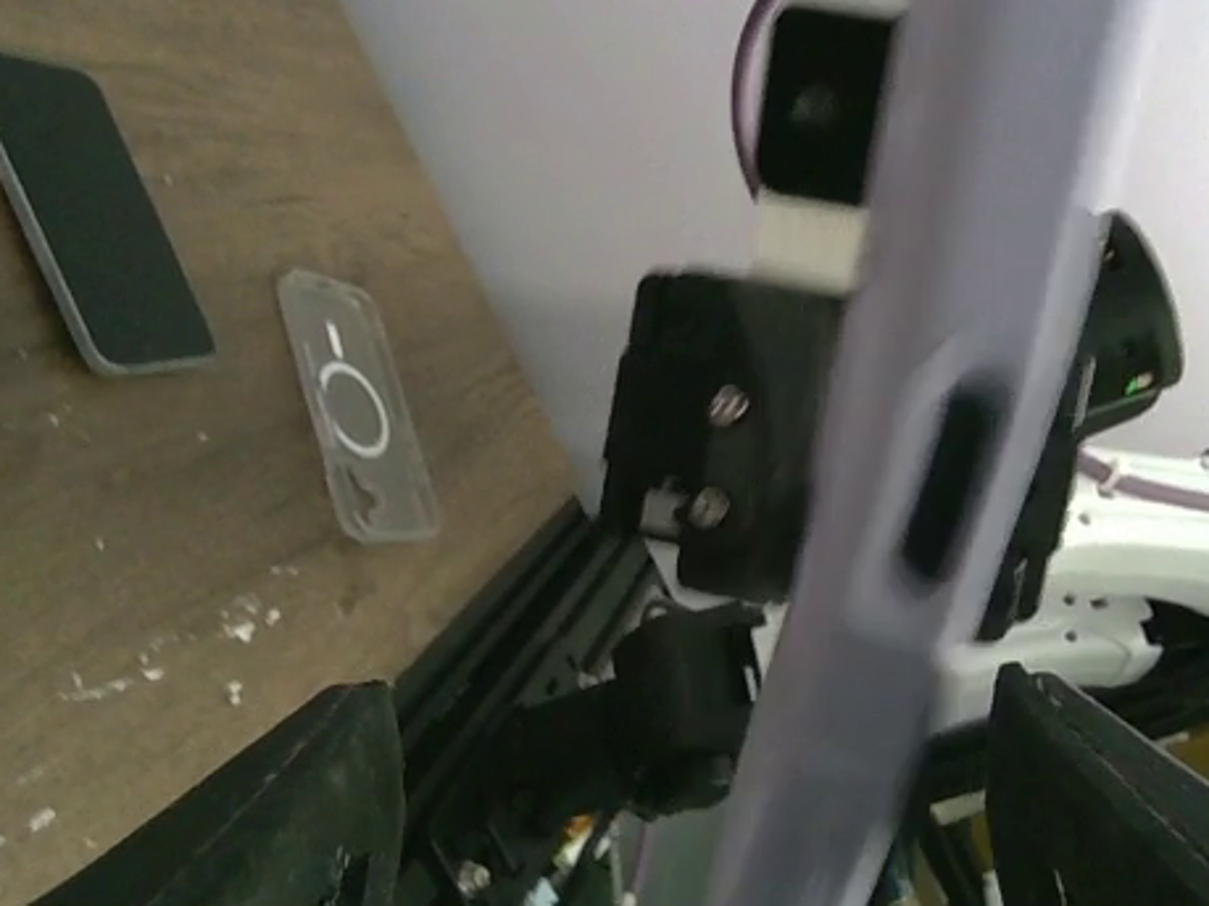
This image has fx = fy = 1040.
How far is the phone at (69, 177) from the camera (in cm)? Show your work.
True size ≈ 14.6 cm
Edge pixels: (13, 55), (159, 371)
Size in pixels = √((159 − 13)² + (371 − 55)²) = 348 px
Depth = focal length × true size ÷ size in pixels = 1040 × 14.6 ÷ 348 = 43.6 cm
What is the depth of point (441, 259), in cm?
73.8
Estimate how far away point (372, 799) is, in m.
0.086
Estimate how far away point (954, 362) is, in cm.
7.6
